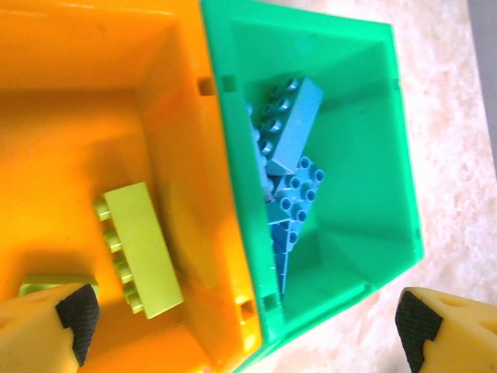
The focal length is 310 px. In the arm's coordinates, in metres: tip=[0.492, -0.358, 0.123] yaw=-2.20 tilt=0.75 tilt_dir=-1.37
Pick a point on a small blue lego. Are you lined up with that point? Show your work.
Small blue lego: pixel (290, 113)
Going straight down, the gripper lands at: (171, 266)
Gap right in the picture ≈ 0.073 m
Gap up in the picture ≈ 0.089 m
Picture right, in the arm's axes = (cos(yaw), sin(yaw)) = (cos(-2.20), sin(-2.20)) = (-0.589, -0.808)
Picture up, in the arm's axes = (-sin(yaw), cos(yaw)) = (0.808, -0.589)
Move = gap right × picture right + gap up × picture up = 0.073 × (-0.589, -0.808) + 0.089 × (0.808, -0.589) = (0.029, -0.111) m
New position = tip + move = (0.492, -0.358) + (0.029, -0.111) = (0.521, -0.469) m
Length of the move = √(0.029² + (-0.111)²) = 0.115 m
Lined up (within 0.02 m)? 0.115 ≥ 0.02, so no
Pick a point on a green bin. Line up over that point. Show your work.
Green bin: pixel (359, 240)
Going straight down, the gripper lands at: (171, 266)
Gap right in the picture ≈ 0.132 m
Gap up in the picture ≈ 0.008 m
Picture right, in the arm's axes = (cos(yaw), sin(yaw)) = (cos(-2.20), sin(-2.20)) = (-0.589, -0.808)
Picture up, in the arm's axes = (-sin(yaw), cos(yaw)) = (0.808, -0.589)
Move = gap right × picture right + gap up × picture up = 0.132 × (-0.589, -0.808) + 0.008 × (0.808, -0.589) = (-0.071, -0.111) m
New position = tip + move = (0.492, -0.358) + (-0.071, -0.111) = (0.421, -0.469) m
Length of the move = √((-0.071)² + (-0.111)²) = 0.132 m
Lined up before moving (within 0.02 m)? 0.132 ≥ 0.02, so no
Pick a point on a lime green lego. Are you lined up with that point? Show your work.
Lime green lego: pixel (135, 240)
Going straight down, the gripper lands at: (171, 266)
Gap right in the picture ≈ -0.018 m
Gap up in the picture ≈ 0.013 m
Picture right, in the arm's axes = (cos(yaw), sin(yaw)) = (cos(-2.20), sin(-2.20)) = (-0.589, -0.808)
Picture up, in the arm's axes = (-sin(yaw), cos(yaw)) = (0.808, -0.589)
Move = gap right × picture right + gap up × picture up = -0.018 × (-0.589, -0.808) + 0.013 × (0.808, -0.589) = (0.021, 0.007) m
New position = tip + move = (0.492, -0.358) + (0.021, 0.007) = (0.513, -0.351) m
Length of the move = √(0.021² + 0.007²) = 0.022 m
Lined up (within 0.02 m)? 0.022 ≥ 0.02, so no
